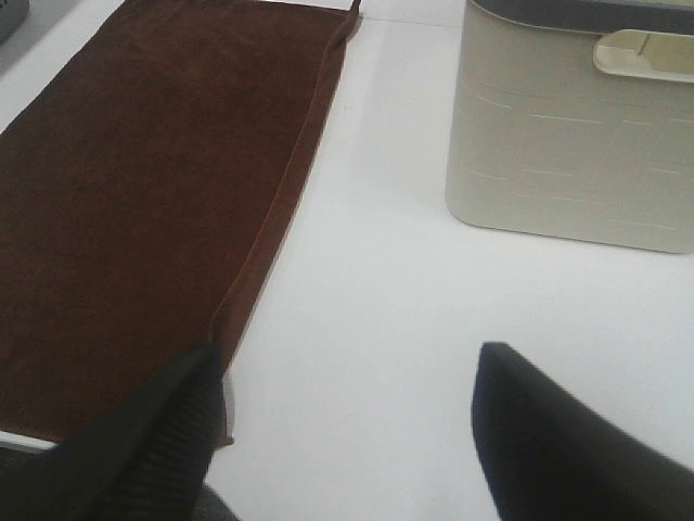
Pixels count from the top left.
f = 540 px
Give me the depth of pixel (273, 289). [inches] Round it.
16 inches.
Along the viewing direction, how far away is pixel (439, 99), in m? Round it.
Close to 0.55 meters.
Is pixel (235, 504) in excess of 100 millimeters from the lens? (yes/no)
yes
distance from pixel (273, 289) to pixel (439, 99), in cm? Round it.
That's roughly 27 centimeters.
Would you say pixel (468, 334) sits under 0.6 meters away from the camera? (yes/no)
yes
